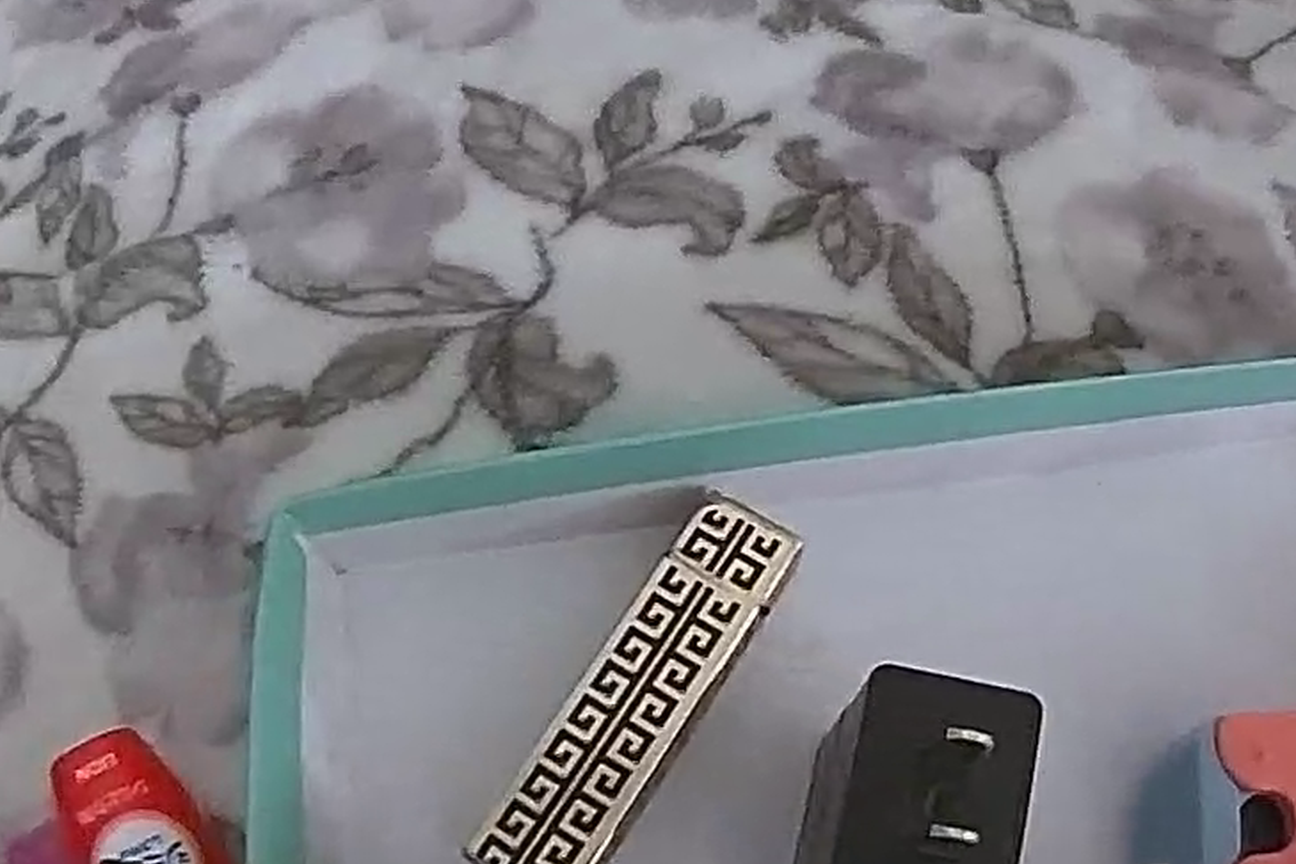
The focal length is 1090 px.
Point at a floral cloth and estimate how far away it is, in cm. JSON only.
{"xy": [251, 223], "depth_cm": 26.0}
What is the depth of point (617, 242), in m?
0.248
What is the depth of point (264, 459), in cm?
23.3
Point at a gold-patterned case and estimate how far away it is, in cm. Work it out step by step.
Position in the image: (633, 715)
Edges: (586, 669), (684, 733)
Apparent size = sqrt((684 - 586)^2 + (733 - 669)^2) = 117 px
True size: about 2.1 cm
Distance from the camera = focal length * true size / apparent size = 1090 * 2.1 / 117 = 19.6 cm
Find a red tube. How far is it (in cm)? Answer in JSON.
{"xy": [134, 832], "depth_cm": 18.4}
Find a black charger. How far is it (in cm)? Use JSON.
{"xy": [912, 811], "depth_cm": 14.4}
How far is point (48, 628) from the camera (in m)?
0.222
